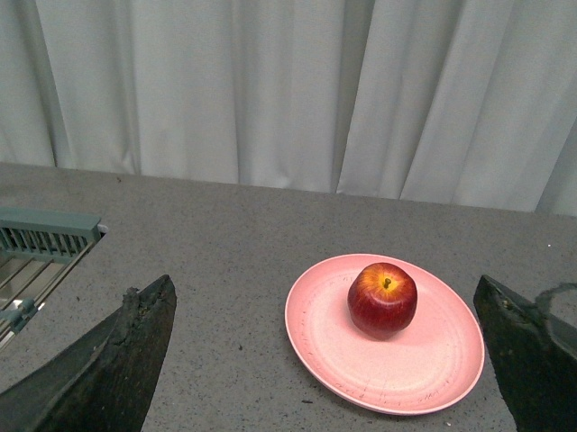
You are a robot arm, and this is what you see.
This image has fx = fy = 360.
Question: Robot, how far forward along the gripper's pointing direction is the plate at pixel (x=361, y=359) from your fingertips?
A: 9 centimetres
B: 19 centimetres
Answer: B: 19 centimetres

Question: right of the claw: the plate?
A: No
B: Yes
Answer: B: Yes

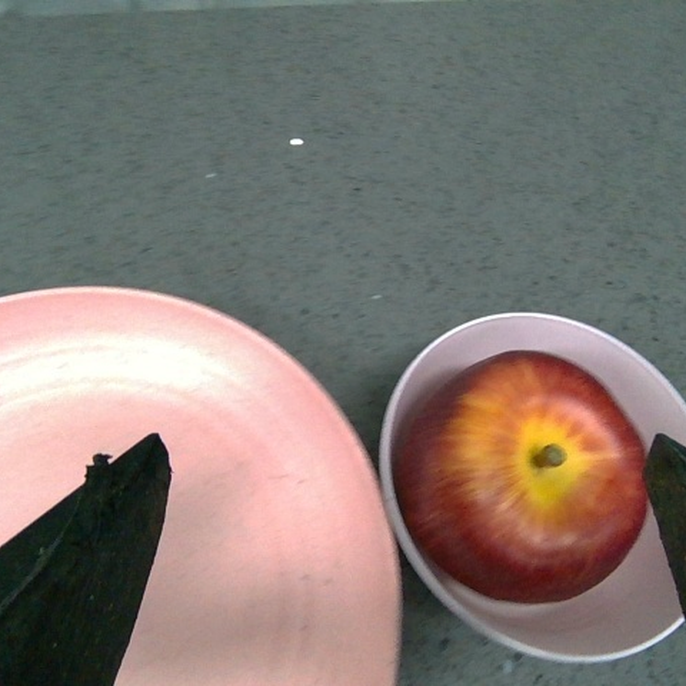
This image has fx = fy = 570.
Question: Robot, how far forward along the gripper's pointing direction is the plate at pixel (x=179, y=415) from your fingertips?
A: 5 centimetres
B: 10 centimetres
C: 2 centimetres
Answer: B: 10 centimetres

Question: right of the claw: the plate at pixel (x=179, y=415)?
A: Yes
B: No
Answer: B: No

